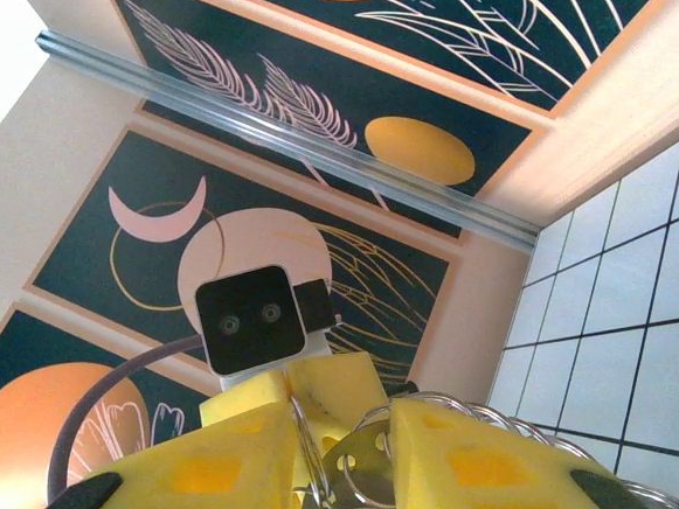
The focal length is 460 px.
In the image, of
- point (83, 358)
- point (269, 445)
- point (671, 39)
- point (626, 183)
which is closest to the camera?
point (269, 445)

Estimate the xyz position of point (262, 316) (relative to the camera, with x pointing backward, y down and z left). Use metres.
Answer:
(-0.195, 0.026, 0.033)

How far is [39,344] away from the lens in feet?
2.308

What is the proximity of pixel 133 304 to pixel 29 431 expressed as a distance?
23.2 centimetres

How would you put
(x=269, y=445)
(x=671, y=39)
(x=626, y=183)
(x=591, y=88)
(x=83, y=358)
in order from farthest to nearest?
(x=83, y=358) → (x=626, y=183) → (x=591, y=88) → (x=671, y=39) → (x=269, y=445)

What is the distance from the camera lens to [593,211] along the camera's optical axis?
0.580 m

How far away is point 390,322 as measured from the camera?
0.748m

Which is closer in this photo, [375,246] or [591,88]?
[591,88]

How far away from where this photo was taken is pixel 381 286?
2.506ft

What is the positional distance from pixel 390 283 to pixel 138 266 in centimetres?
41.5

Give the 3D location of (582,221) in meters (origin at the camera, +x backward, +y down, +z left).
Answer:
(-0.599, -0.043, -0.315)

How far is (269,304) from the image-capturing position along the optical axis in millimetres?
198

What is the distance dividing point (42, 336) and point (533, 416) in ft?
2.325

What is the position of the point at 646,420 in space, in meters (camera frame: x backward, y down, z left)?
(-0.351, 0.126, -0.233)

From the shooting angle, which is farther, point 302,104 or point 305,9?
point 302,104

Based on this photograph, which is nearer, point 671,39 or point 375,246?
point 671,39

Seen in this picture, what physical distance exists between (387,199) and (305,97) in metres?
0.221

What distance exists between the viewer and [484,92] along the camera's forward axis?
0.544 meters

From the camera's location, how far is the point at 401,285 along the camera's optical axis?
0.766 meters

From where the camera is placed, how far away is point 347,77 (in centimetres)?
61.7

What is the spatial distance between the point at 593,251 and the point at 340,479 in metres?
0.527

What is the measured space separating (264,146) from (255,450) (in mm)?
787

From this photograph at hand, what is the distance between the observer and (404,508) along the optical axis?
78 mm
